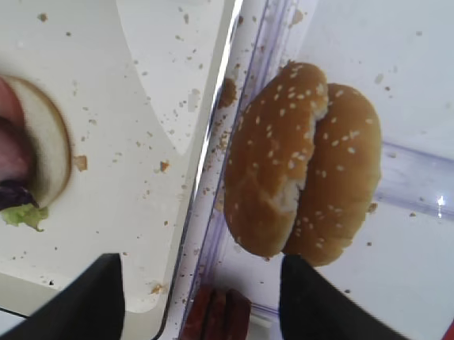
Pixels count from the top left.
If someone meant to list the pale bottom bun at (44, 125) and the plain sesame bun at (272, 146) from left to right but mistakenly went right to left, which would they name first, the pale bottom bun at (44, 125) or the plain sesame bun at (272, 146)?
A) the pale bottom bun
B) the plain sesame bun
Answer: B
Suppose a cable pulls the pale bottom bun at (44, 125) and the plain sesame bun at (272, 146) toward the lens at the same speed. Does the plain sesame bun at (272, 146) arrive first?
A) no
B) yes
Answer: B
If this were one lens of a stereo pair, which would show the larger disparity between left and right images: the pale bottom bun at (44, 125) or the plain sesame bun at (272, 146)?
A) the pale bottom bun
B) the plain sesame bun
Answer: B
